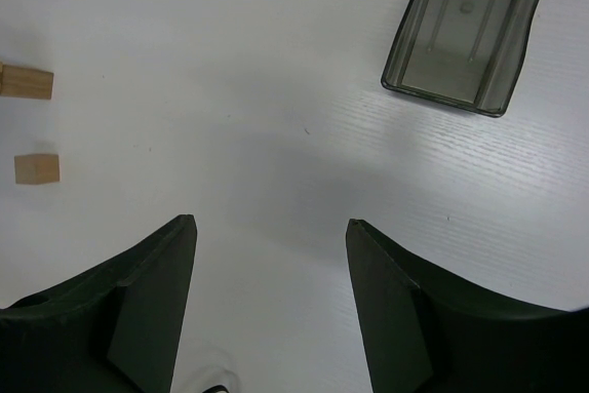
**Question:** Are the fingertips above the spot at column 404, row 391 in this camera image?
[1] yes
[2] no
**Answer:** [1]

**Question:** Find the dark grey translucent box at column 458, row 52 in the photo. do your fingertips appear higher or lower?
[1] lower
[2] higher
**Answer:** [1]

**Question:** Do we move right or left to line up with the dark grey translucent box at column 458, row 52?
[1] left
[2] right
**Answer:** [2]

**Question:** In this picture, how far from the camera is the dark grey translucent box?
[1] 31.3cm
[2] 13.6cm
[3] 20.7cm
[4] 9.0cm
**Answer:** [1]

